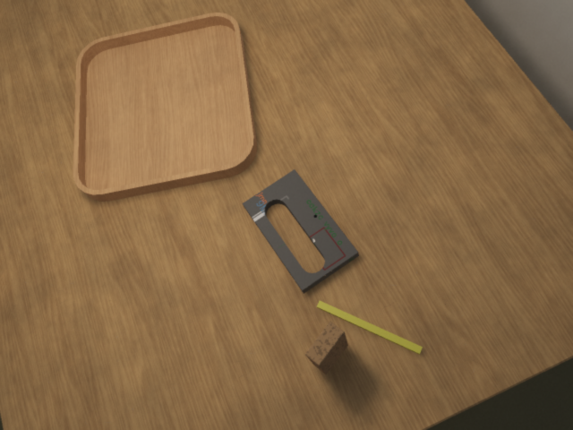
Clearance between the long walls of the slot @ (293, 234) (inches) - 1.2 inches
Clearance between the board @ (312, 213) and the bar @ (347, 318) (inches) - 0.8 inches
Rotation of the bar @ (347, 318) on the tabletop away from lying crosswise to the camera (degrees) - 27 deg
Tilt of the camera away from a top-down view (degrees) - 24 deg
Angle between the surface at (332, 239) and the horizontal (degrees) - 0 deg
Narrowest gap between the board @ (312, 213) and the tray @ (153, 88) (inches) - 2.0 inches
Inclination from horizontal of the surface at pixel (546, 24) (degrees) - 90 deg
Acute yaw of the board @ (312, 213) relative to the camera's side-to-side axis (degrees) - 57 deg
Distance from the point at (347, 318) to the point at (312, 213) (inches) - 5.7 inches
